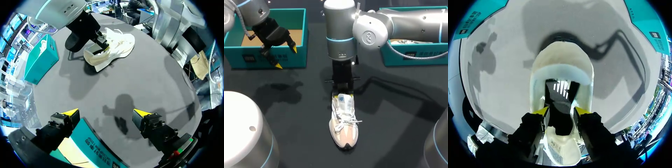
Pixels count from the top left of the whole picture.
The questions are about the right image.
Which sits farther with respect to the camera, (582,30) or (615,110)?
(615,110)

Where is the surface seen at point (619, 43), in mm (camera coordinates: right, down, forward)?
(153, -100, 135)

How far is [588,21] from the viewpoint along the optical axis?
121 mm

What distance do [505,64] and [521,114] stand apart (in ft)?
0.550

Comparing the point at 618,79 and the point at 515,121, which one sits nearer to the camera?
the point at 618,79

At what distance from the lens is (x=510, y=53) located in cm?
14.1

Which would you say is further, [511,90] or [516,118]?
[516,118]

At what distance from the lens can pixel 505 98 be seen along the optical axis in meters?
0.184

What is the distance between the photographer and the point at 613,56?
14.9 centimetres

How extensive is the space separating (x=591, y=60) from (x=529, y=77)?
0.147 m

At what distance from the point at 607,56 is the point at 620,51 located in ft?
0.188

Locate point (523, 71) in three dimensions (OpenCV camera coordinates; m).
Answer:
(-0.090, -0.021, 0.159)

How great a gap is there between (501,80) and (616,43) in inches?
13.01

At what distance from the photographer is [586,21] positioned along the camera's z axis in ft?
0.397

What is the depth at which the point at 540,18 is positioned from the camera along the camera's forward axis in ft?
0.382

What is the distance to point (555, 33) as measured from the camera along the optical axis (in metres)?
0.132

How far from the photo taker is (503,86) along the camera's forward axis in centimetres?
17.0
